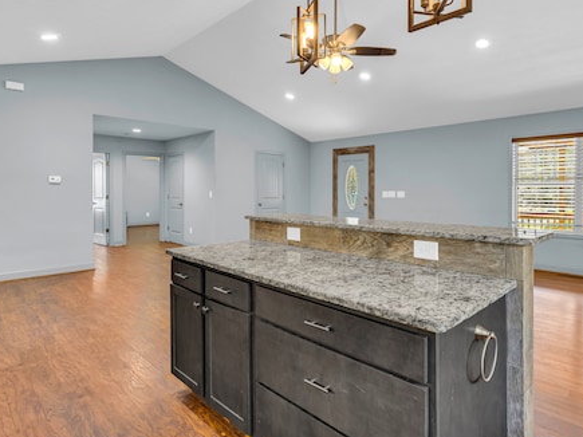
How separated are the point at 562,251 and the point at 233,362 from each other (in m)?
5.02

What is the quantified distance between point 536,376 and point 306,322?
1.87 meters

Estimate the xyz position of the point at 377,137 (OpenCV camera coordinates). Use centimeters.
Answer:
(172, -161, 725)

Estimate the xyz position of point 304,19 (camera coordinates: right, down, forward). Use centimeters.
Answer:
(10, -138, 256)

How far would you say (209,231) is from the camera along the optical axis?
24.7 ft

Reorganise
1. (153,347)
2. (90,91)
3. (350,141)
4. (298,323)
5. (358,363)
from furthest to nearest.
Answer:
1. (350,141)
2. (90,91)
3. (153,347)
4. (298,323)
5. (358,363)

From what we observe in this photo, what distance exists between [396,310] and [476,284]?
0.46 m

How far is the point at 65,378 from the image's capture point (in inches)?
108

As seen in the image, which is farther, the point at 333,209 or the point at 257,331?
the point at 333,209

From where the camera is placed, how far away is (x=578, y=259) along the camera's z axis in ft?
15.5

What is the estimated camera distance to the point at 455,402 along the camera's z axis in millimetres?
1183

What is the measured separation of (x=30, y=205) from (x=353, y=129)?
5.16 metres

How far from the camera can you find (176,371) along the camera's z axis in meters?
2.47

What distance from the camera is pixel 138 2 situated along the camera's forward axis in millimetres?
3773

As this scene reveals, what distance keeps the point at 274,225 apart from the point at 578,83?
13.9ft

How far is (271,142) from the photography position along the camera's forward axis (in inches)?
317

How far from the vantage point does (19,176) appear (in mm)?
5456

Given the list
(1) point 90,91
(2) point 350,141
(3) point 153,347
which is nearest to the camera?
(3) point 153,347

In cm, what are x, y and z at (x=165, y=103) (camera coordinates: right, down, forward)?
(-204, -192, 658)

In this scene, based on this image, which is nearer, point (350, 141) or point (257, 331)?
point (257, 331)

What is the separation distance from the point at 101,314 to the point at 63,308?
1.64ft

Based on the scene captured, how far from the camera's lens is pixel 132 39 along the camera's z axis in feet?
16.5

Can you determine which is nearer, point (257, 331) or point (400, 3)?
point (257, 331)
